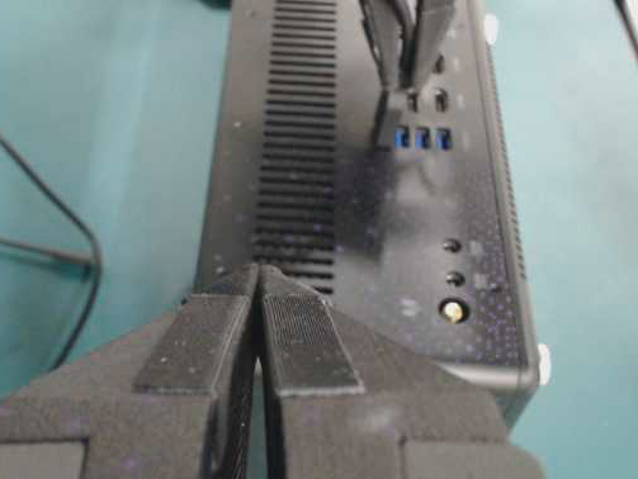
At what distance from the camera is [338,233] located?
30.5 centimetres

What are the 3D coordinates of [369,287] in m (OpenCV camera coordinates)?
(0.018, 0.017, 0.292)

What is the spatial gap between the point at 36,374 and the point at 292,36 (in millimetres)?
250

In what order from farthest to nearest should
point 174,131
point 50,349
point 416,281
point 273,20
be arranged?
1. point 174,131
2. point 50,349
3. point 273,20
4. point 416,281

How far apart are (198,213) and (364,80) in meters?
0.22

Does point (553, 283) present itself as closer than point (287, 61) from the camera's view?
No

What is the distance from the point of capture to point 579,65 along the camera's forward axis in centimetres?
67.2

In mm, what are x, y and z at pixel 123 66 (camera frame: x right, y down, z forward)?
(-151, -134, 621)

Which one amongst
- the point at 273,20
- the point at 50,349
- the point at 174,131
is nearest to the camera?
the point at 273,20

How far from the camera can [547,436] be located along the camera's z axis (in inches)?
18.70

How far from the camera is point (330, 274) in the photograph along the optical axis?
294 mm

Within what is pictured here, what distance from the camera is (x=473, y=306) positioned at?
0.29m

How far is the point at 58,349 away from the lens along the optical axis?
47.6cm

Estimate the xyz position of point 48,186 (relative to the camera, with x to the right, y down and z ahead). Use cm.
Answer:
(-18.5, -3.6, 54.5)

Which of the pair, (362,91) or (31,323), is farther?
(31,323)

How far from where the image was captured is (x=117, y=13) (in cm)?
65.7

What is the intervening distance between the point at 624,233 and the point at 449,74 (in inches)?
10.64

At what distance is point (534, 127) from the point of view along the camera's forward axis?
62.5 cm

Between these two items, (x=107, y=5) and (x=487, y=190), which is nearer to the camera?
(x=487, y=190)

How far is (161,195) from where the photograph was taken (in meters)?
0.55

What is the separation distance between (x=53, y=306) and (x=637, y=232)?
0.40 metres

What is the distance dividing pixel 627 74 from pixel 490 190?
0.41m

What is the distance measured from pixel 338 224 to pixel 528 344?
81 mm
